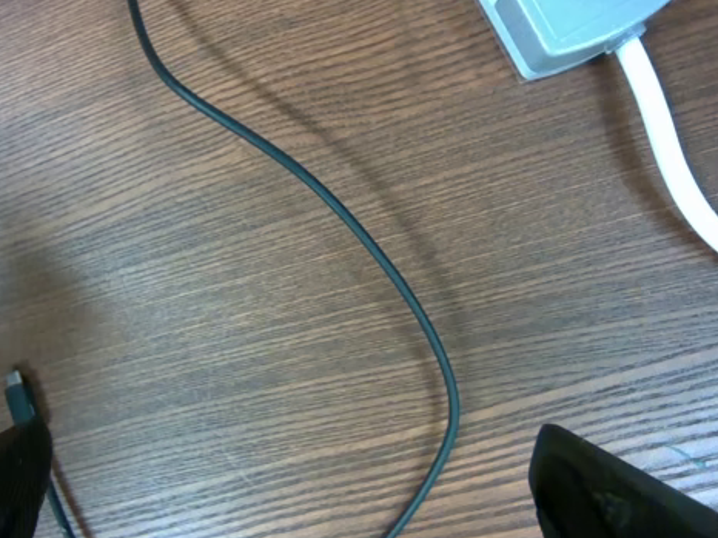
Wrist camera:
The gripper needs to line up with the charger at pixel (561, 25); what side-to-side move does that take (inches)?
right 3.5 in
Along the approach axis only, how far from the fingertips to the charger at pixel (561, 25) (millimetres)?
113 mm
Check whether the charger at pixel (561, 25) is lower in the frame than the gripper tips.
no
